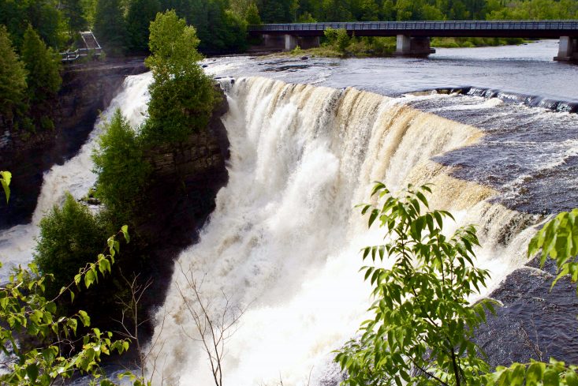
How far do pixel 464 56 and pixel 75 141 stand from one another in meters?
35.3

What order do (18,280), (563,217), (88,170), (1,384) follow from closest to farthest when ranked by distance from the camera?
(563,217)
(1,384)
(18,280)
(88,170)

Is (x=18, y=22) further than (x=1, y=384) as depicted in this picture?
Yes

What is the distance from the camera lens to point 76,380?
726 inches

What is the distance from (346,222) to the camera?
72.2 ft

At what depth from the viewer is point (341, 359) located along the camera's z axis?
4.57 metres

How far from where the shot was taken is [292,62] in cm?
4441

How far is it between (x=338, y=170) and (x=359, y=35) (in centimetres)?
3721

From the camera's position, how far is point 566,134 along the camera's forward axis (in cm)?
1808

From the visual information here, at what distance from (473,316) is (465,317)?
61 millimetres

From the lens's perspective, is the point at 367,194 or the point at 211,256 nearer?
the point at 367,194

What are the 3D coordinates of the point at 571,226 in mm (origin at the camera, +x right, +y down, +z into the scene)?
(1401, 167, 2721)

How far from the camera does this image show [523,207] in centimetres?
1242

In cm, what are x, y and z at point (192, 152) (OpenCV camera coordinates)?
(-513, -216, 2909)

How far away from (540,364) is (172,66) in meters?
28.9

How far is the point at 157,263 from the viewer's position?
25533mm

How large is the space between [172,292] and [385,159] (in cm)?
1103

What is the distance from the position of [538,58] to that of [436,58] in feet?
29.1

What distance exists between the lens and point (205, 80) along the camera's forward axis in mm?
29539

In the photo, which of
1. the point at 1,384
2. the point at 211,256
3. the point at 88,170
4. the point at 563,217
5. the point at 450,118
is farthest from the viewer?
the point at 88,170

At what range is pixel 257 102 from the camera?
3060 centimetres

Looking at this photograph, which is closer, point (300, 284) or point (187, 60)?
point (300, 284)

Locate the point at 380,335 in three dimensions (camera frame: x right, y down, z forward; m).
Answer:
(0.68, 1.06, 4.14)
